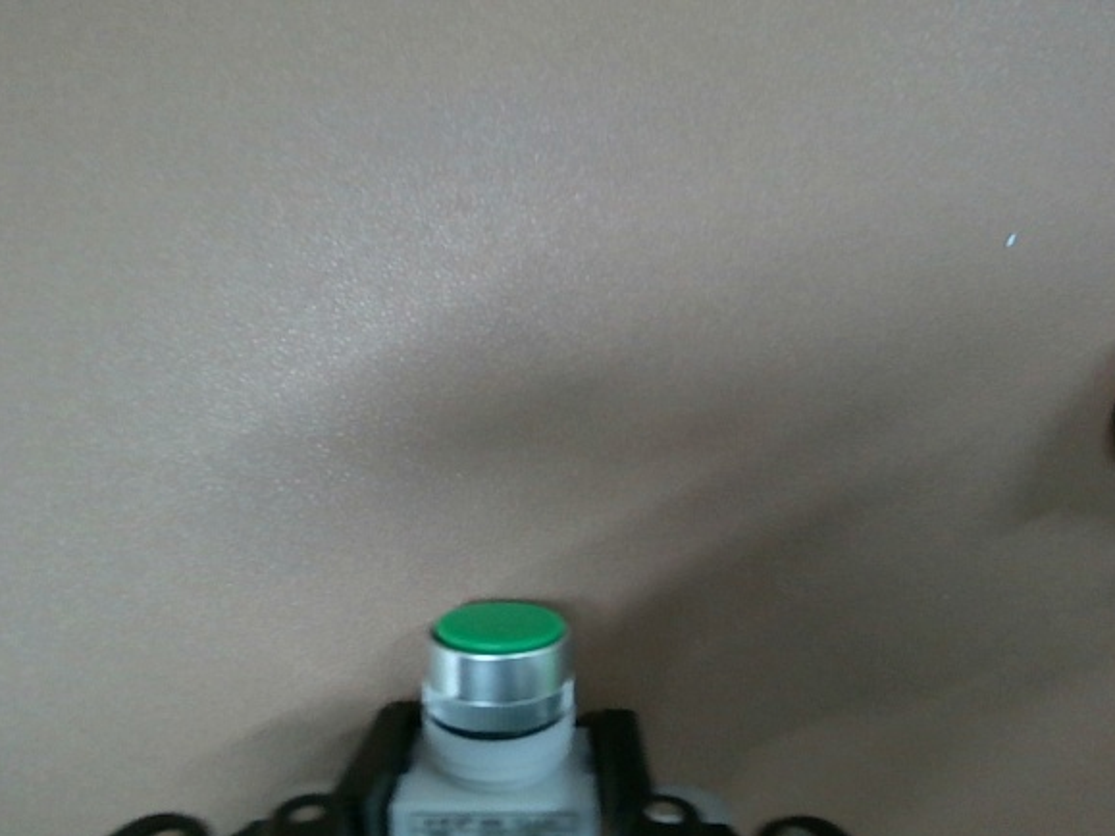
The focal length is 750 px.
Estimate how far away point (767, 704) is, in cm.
16.0
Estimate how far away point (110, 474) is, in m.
0.150
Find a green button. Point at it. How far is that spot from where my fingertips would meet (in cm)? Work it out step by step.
Where the fingertips would meet: at (506, 753), depth: about 16.4 cm
Green button: at (493, 627), depth: about 14.3 cm
Forward = object depth - fingertip depth = 14.3 - 16.4 = -2.1 cm
Right of the fingertips: about -0.1 cm
Down from the fingertips: about -3.2 cm
Straight-line distance = sqrt(forward^2 + right^2 + down^2) = sqrt((-2.1)^2 + (-0.1)^2 + (-3.2)^2) = 3.8 cm
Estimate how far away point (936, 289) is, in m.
0.150
